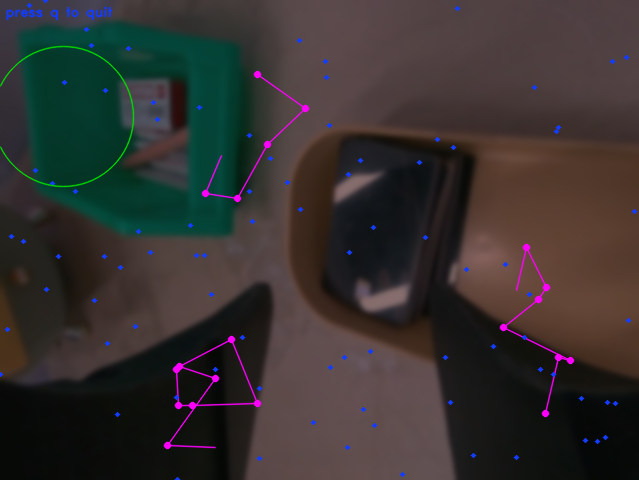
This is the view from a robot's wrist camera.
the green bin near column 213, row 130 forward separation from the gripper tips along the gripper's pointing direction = 14.0 centimetres.
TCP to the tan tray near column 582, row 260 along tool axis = 3.0 centimetres.
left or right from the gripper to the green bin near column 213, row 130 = Left.
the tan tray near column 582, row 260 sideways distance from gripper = Right 9.9 centimetres.
